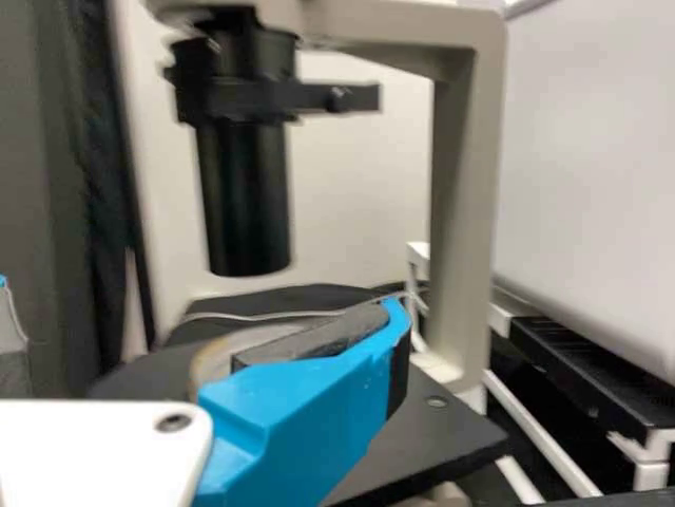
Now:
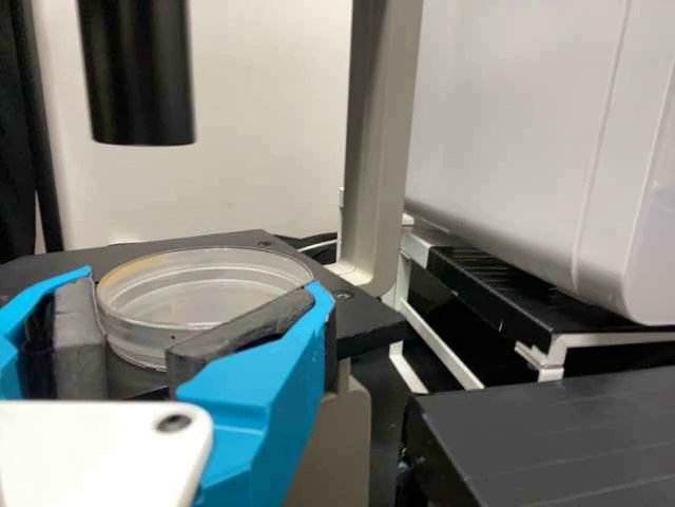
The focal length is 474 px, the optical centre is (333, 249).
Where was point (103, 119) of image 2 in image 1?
[218, 260]
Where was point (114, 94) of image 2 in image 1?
[227, 235]
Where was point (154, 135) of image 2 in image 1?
[260, 266]
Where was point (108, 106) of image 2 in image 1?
[222, 244]
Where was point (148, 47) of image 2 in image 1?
[256, 195]
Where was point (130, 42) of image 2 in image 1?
[241, 193]
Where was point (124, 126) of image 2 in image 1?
[236, 260]
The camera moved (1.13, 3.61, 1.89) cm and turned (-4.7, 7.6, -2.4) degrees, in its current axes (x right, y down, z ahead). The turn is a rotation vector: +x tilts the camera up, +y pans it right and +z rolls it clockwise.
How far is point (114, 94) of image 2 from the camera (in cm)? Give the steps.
Same point in image 1: (227, 235)
Lens distortion: small
Corrected for the turn = (227, 235) rotated by (4.7, -7.6, 2.4) degrees = (159, 189)
Shift in y = 189 - 94 = 95 px
Pixels from centre = 189 - 249 = -60 px
Depth = (focal length * move down - pixels from centre * move ahead) / shift = (474 * 3.61 - (-60) * 1.89) / 95 = (1711.14 - (-113.4)) / 95 = 1824.54 / 95 = 19.2 cm
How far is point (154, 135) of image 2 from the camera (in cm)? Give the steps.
Same point in image 1: (260, 266)
Lens distortion: small
Corrected for the turn = (260, 266) rotated by (4.7, -7.6, 2.4) degrees = (194, 222)
Shift in y = 222 - 135 = 87 px
Pixels from centre = 222 - 249 = -27 px
Depth = (focal length * move down - pixels from centre * move ahead) / shift = (474 * 3.61 - (-27) * 1.89) / 87 = (1711.14 - (-51.03)) / 87 = 1762.17 / 87 = 20.3 cm
